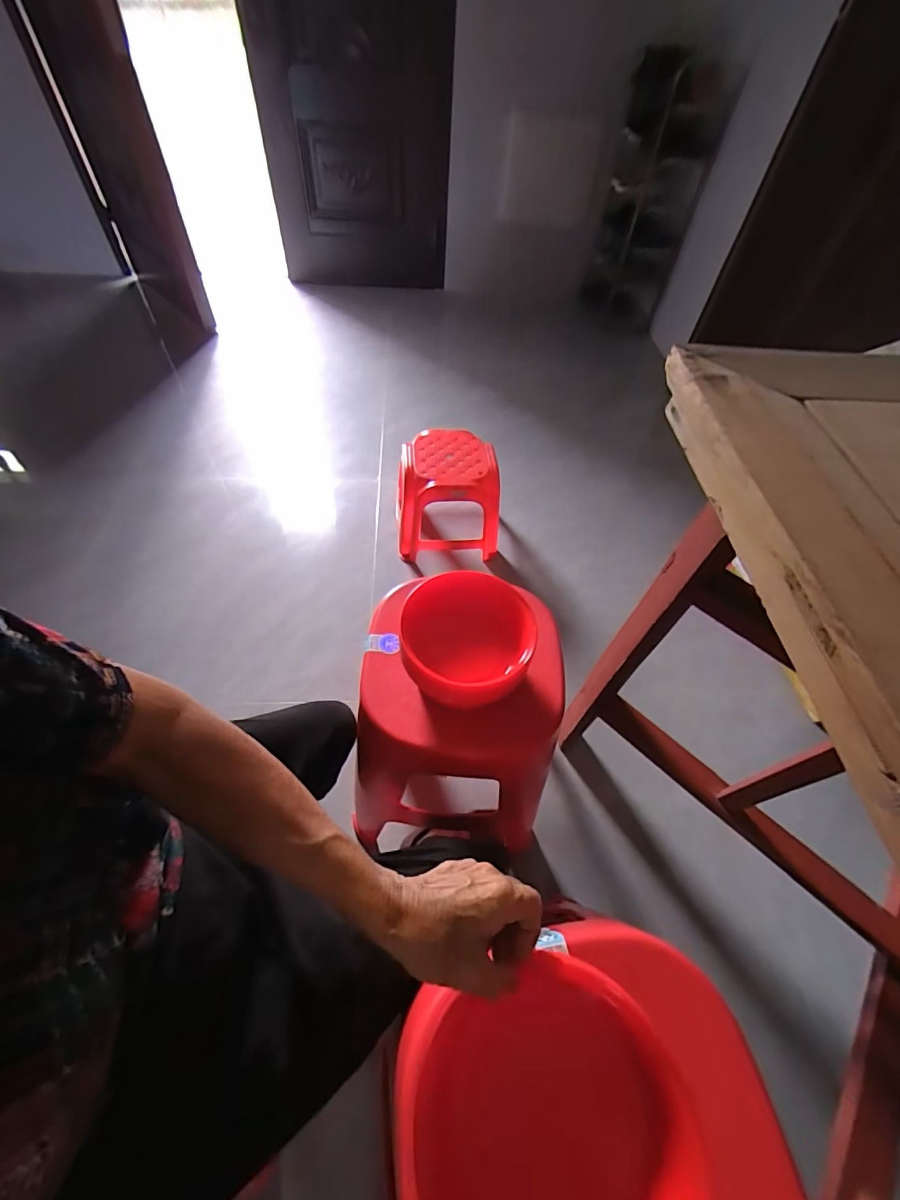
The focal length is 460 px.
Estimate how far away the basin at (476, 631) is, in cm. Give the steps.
Endpoints: (398, 639), (536, 639)
True span: about 17.9 cm
Span in pixels = 536 - 398 = 138 px
Distance from the camera = focal length * true span / span in pixels = 460 * 17.9 / 138 = 59.7 cm
